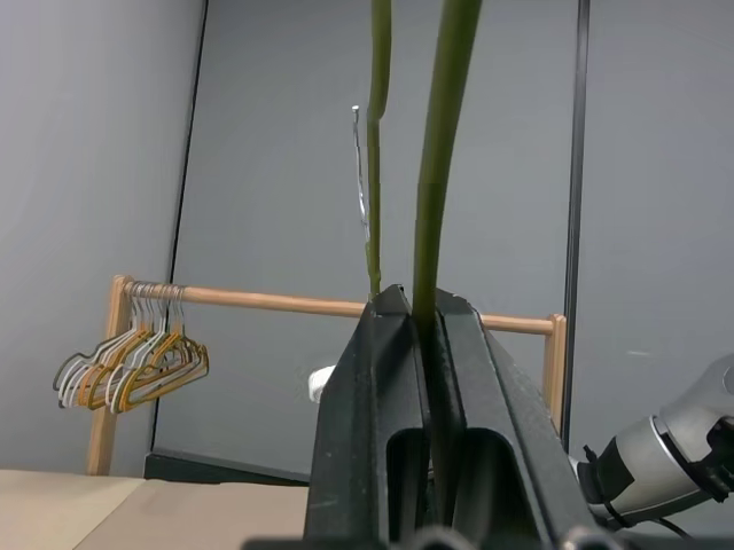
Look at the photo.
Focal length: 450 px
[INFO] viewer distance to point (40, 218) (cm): 87.2
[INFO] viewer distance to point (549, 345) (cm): 72.1
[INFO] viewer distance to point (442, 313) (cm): 7.8
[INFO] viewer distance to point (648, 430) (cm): 35.9
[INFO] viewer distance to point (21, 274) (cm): 83.8
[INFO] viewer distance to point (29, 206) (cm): 84.5
